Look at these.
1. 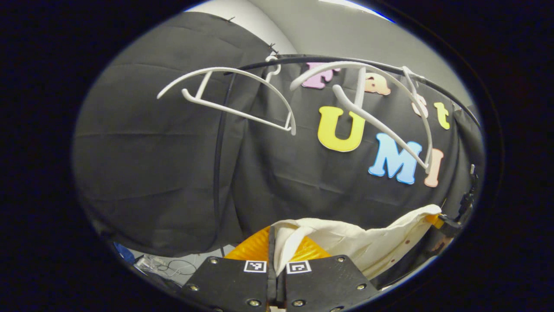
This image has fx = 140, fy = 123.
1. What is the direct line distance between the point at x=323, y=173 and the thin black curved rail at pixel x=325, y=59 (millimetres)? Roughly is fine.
731 mm
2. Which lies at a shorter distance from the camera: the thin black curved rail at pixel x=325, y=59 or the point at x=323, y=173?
the thin black curved rail at pixel x=325, y=59
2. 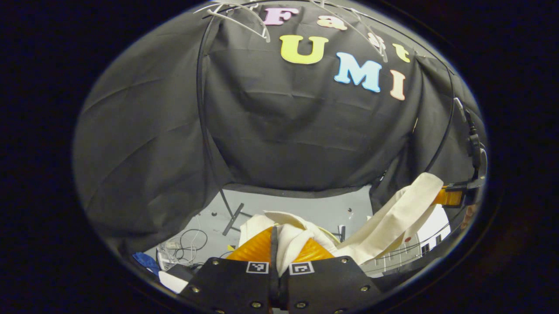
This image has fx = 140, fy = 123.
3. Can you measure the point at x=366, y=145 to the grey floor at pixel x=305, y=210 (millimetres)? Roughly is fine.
838 mm
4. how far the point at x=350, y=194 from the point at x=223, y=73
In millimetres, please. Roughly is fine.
1704 mm
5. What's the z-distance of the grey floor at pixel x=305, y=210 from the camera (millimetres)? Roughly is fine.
1159 mm
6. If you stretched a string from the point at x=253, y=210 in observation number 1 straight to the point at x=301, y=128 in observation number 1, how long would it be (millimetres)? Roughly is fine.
771 mm
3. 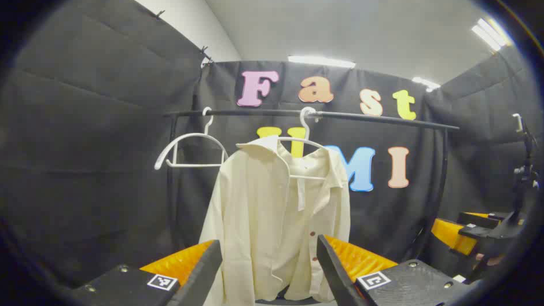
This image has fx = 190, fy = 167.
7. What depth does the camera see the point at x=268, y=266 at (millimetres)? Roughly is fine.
402 mm
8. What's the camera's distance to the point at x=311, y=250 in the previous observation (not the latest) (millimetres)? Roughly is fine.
94 mm
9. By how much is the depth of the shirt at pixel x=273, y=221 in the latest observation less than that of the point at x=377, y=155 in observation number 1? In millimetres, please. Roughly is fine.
284 mm
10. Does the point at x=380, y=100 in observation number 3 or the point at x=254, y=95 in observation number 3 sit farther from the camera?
the point at x=254, y=95 in observation number 3
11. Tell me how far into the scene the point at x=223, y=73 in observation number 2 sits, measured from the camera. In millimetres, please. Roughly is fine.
711 mm
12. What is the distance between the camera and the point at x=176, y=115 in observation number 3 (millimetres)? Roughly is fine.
588 mm
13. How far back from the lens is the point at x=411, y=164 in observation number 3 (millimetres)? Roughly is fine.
849 mm
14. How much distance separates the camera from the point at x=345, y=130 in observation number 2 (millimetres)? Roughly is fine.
945 mm
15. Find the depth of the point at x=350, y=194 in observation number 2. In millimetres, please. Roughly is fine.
1329 mm
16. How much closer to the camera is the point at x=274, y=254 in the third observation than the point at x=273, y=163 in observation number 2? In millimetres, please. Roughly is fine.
714 mm
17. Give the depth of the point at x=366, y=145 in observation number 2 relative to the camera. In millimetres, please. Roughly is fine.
1013 mm
